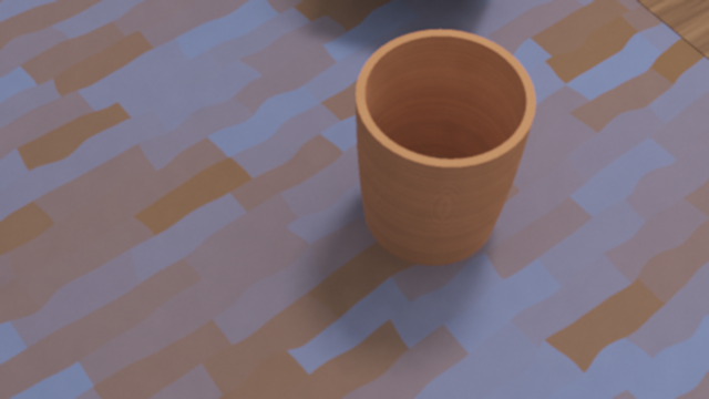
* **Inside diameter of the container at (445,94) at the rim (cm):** 4.2
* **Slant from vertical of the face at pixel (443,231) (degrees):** 4
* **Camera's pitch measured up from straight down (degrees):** 34
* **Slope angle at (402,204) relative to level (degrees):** 87
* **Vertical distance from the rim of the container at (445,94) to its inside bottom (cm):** 5.0
